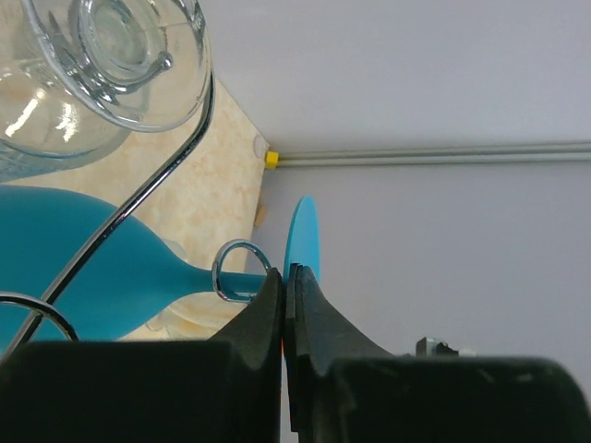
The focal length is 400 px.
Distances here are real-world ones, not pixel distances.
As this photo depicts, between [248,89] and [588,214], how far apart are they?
26.25 inches

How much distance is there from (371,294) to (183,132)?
0.478 metres

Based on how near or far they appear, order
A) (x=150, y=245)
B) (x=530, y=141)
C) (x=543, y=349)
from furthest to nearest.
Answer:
(x=530, y=141) → (x=543, y=349) → (x=150, y=245)

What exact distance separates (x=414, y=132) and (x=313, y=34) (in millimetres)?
311

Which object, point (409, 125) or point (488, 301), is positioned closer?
point (488, 301)

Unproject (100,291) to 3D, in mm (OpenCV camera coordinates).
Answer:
(-83, 30, 167)

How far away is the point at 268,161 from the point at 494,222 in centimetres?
49.7

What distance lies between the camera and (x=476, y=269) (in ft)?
2.498

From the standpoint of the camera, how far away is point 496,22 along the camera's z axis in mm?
535

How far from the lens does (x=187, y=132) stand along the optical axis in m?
0.661

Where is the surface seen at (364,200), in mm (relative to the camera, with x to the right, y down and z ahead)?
(152, -46, 890)

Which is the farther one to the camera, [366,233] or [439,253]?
[366,233]

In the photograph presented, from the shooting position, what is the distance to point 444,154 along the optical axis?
33.02 inches

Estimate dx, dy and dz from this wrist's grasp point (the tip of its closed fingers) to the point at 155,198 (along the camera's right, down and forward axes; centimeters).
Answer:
(-20.7, -5.3, 44.4)

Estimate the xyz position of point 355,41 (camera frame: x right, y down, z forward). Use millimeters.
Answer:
(91, -274, 607)

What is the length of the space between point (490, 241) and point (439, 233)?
96 mm

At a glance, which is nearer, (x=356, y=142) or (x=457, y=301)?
(x=457, y=301)

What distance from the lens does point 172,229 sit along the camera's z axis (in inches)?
24.83

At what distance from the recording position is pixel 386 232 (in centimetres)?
84.8

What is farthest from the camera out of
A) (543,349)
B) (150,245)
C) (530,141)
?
(530,141)

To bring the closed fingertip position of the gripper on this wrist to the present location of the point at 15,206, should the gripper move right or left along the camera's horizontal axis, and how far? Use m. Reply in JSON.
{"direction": "left", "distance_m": 0.124}

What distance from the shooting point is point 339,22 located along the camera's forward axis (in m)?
0.576

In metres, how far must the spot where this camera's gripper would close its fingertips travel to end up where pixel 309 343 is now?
0.073

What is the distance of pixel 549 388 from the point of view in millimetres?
32

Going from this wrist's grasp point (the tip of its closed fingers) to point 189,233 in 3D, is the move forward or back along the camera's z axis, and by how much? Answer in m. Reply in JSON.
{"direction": "forward", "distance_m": 0.523}

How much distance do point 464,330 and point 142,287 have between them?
2.290 ft

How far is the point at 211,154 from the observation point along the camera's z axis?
0.724 meters
